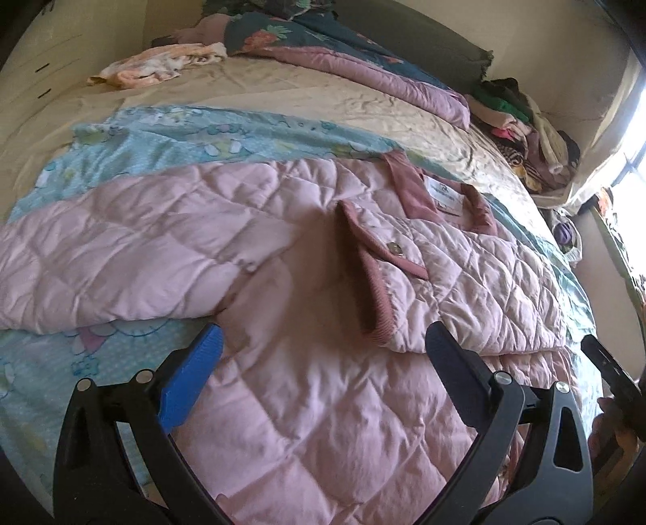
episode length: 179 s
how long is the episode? The episode is 179 s long.
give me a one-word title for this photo Folding
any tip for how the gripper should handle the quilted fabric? pinch an edge, lift gently
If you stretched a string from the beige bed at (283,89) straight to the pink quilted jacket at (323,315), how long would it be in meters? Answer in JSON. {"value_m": 0.628}
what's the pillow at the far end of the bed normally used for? resting your head on
